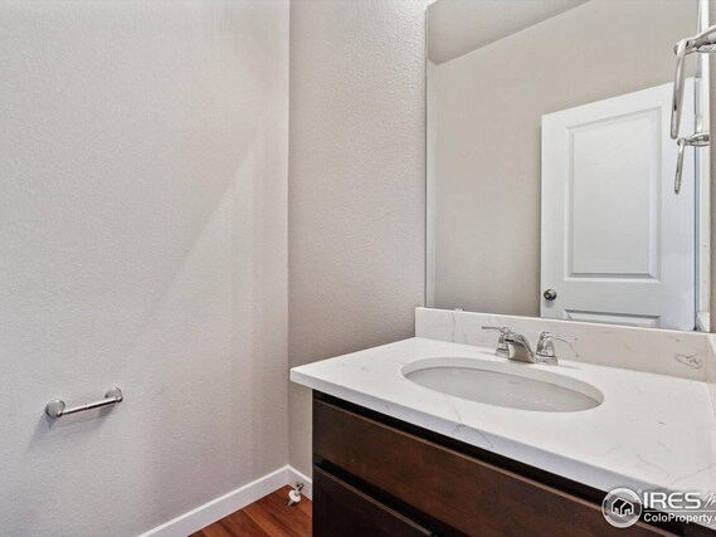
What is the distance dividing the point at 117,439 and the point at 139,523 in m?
0.33

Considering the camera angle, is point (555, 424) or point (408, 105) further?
point (408, 105)

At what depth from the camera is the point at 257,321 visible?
1.64 metres

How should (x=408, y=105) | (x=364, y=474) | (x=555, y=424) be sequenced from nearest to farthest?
(x=555, y=424) < (x=364, y=474) < (x=408, y=105)

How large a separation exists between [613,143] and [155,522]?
77.1 inches

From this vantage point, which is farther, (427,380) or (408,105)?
(408,105)

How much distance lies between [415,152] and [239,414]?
4.28 feet

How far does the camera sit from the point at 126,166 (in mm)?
1255

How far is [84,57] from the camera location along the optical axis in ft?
3.83

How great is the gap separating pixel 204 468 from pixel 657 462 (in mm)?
1507

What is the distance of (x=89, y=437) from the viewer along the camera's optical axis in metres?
1.19

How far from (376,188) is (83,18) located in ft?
3.60

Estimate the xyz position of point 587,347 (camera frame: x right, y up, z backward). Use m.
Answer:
(0.62, -0.21, -1.01)

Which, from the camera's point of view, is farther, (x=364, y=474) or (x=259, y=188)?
(x=259, y=188)

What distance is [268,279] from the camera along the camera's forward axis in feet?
5.54

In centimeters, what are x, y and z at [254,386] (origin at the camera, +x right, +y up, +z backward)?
(-46, -53, -164)

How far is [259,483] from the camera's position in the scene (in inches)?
64.7

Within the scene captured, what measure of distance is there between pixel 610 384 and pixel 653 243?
0.40 m

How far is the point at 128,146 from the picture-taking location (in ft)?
4.14

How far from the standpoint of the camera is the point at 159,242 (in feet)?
4.37

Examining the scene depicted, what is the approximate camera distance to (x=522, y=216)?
1203 mm

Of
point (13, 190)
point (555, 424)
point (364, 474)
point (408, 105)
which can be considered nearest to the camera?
point (555, 424)

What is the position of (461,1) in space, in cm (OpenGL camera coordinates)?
(37, 97, -134)
